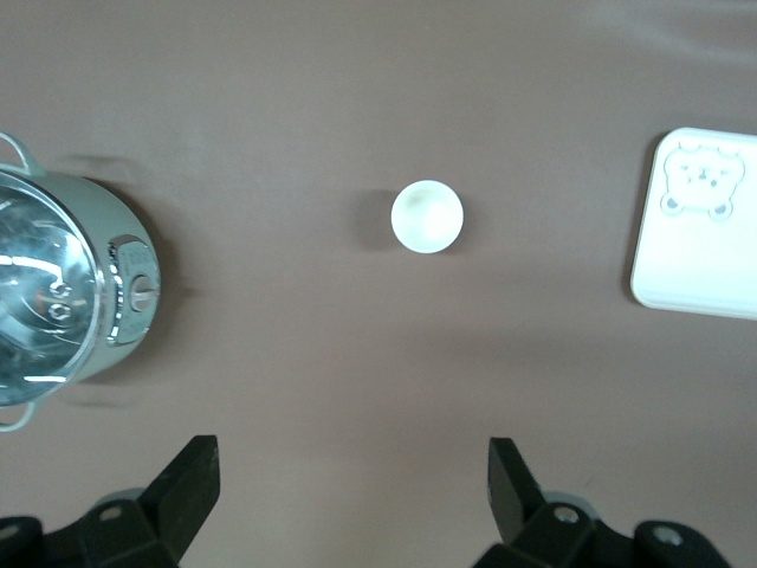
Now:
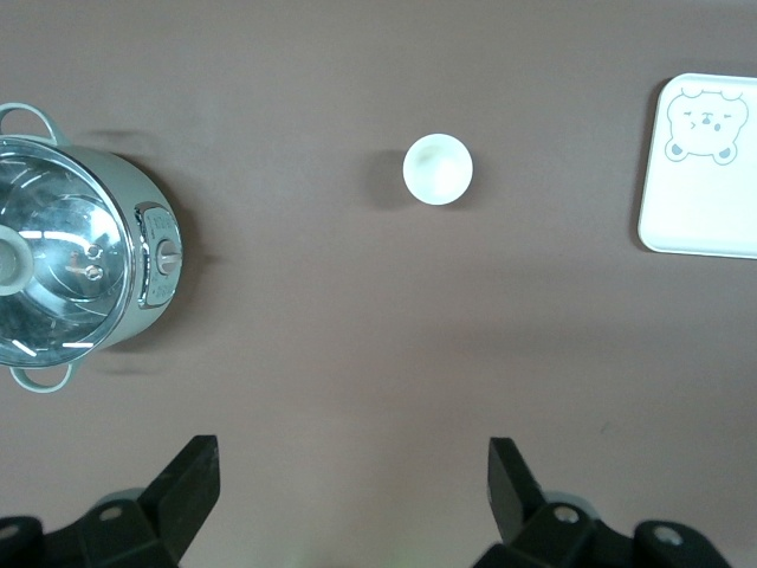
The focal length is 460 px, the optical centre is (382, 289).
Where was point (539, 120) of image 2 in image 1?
[534, 166]
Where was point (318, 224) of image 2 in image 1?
[303, 262]
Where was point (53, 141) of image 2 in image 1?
[25, 170]
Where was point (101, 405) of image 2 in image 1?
[66, 438]
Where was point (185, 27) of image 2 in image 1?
[174, 55]
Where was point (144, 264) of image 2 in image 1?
[116, 299]
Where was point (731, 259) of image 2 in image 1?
[724, 316]
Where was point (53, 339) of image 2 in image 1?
[17, 372]
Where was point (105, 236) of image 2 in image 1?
[78, 265]
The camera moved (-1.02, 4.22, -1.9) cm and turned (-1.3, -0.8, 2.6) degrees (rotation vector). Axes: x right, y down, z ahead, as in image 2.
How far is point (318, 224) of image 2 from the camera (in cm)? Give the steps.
Same point in image 1: (303, 262)
Lens distortion: small
With the camera's turn undone = (303, 262) rotated by (1.3, 0.8, -2.6) degrees = (308, 255)
Disparity in y = 255 − 224 = 31 px
Pixels from centre = 255 − 289 = -34 px
Depth = (focal length × move down − pixels from centre × move ahead) / disparity = (460 × 4.22 − (-34) × (-1.9)) / 31 = (1941.2 − 64.6) / 31 = 1876.6 / 31 = 60.5 cm
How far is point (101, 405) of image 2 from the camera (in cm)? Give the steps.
Same point in image 1: (66, 438)
Lens distortion: small
With the camera's turn undone = (66, 438) rotated by (1.3, 0.8, -2.6) degrees = (84, 439)
Disparity in y = 439 − 405 = 34 px
Pixels from centre = 439 − 289 = 150 px
Depth = (focal length × move down − pixels from centre × move ahead) / disparity = (460 × 4.22 − 150 × (-1.9)) / 34 = (1941.2 − (-285)) / 34 = 2226.2 / 34 = 65.5 cm
